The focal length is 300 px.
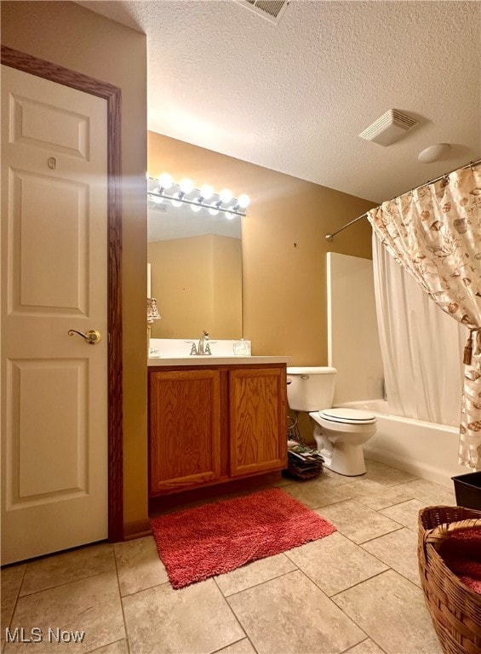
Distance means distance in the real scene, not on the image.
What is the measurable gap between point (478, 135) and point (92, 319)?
2.88 metres

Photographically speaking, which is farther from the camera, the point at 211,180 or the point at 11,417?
the point at 211,180

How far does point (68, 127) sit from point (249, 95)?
1.12m

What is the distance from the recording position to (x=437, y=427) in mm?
2102

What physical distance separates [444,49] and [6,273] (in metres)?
2.43

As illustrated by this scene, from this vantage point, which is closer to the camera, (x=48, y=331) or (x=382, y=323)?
(x=48, y=331)

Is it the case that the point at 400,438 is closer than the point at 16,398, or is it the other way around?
the point at 16,398

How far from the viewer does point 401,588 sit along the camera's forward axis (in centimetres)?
110

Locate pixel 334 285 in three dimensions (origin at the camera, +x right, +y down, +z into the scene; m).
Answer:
(0.91, -0.40, 2.93)

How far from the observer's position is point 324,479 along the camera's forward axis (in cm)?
205

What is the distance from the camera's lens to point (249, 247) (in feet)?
8.37

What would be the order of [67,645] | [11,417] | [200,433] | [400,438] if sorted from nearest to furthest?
[67,645]
[11,417]
[200,433]
[400,438]

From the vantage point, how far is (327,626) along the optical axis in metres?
0.96

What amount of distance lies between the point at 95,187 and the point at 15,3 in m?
0.83

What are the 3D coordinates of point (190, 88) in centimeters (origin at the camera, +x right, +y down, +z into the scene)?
(-30, -144, 183)

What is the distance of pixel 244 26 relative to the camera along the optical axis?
1.51 meters

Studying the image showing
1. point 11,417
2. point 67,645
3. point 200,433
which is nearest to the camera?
point 67,645

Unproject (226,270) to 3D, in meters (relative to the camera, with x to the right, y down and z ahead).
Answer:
(-0.11, -0.46, 2.45)

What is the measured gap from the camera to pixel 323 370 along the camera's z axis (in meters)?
2.42

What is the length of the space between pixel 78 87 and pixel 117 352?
4.05 feet

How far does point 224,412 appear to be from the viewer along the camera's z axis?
177 cm

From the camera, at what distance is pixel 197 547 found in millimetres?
1323

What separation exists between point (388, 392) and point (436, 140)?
6.51ft
